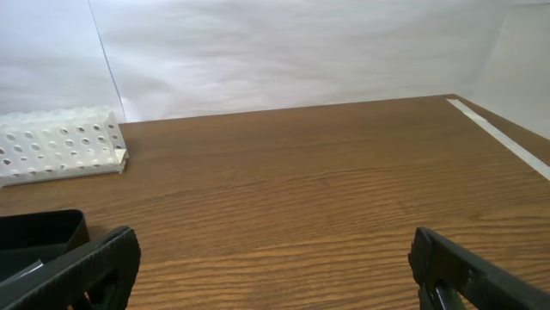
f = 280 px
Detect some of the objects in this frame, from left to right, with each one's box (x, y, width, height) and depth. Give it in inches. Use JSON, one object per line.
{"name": "white perforated basket", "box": [0, 107, 128, 79], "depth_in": 15.7}
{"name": "black plastic bin", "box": [0, 209, 89, 75], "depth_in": 12.2}

